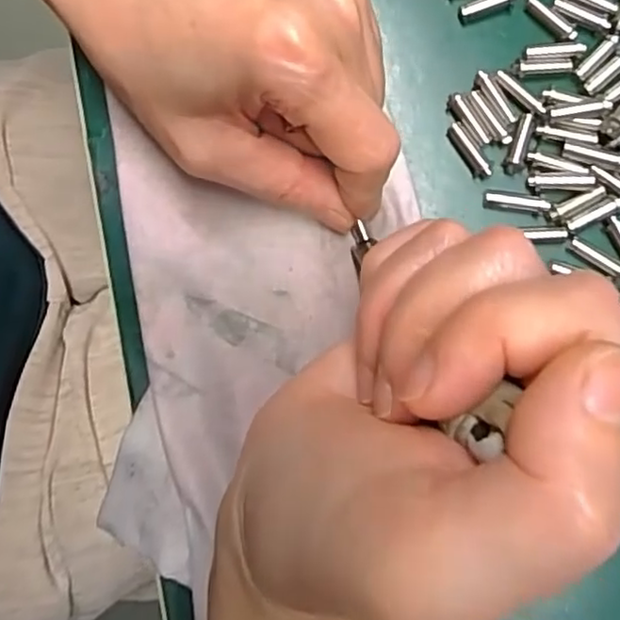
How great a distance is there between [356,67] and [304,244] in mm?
68

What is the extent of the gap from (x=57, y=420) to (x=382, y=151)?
298mm

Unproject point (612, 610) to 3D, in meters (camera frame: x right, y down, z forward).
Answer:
(0.089, 0.083, 0.202)

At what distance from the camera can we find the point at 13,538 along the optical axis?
15.54 inches

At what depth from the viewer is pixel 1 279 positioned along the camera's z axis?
36.5 centimetres

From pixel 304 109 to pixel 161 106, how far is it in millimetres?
43

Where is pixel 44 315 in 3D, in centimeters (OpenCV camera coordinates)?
(-14.6, -0.5, 39.8)

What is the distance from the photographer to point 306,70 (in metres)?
0.146

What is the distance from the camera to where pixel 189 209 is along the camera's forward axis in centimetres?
21.3

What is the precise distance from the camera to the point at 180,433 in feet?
0.688

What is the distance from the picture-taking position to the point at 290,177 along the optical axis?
0.619ft

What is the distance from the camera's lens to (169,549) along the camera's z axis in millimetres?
212

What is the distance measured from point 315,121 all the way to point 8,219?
0.938ft

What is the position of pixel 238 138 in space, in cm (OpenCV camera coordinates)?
(-2.0, -5.0, 18.0)

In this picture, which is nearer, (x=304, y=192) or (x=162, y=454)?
(x=304, y=192)

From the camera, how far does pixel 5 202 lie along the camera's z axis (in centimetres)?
38.9

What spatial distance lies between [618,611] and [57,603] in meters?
0.311

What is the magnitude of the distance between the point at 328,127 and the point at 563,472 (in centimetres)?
9.8

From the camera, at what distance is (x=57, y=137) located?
385 millimetres
